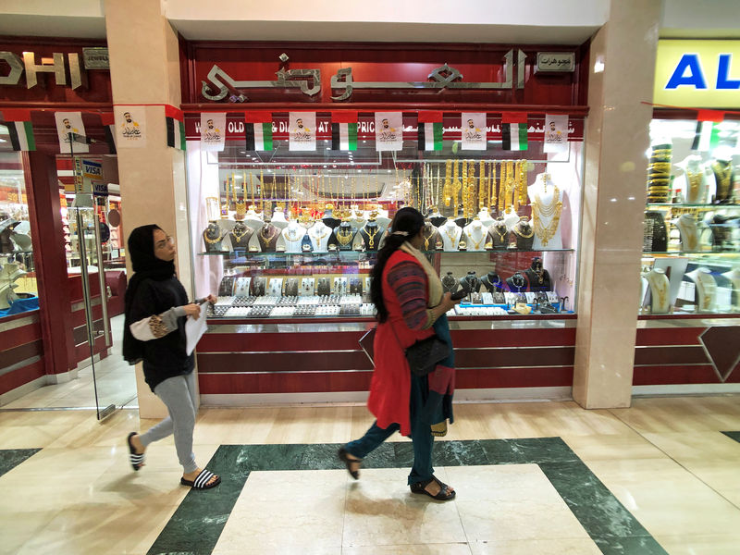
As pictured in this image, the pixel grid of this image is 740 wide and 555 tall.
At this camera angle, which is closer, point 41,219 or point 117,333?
point 41,219

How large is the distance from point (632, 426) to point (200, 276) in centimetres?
381

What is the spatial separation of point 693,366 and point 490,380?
1869mm

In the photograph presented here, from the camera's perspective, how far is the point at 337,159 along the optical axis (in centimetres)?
368

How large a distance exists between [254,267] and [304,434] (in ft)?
5.11

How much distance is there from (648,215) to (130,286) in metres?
4.04

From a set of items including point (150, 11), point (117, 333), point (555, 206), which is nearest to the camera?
point (150, 11)

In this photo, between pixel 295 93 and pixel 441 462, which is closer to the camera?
pixel 441 462

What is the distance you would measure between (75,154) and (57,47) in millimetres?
894

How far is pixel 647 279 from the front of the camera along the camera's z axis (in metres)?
3.55

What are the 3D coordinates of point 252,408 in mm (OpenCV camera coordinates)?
(-1031, 1153, 3406)

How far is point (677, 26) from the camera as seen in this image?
311cm

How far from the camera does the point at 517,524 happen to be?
6.66 feet

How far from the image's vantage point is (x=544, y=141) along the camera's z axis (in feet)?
11.0

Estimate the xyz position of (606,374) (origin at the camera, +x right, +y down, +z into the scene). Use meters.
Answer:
(2.04, 0.83, 3.34)

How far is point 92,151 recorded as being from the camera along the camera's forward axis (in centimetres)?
339

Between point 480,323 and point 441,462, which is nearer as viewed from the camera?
point 441,462

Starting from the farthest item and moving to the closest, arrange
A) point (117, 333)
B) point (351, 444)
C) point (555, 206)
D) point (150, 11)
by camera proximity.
point (117, 333) > point (555, 206) > point (150, 11) > point (351, 444)

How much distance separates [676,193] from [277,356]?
3.93 metres

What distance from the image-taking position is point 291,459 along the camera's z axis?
2.64 meters

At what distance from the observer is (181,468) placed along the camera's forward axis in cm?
255

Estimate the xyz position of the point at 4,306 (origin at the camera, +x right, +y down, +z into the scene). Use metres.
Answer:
(-3.44, 0.27, 3.64)

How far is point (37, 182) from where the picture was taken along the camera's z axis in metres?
3.78
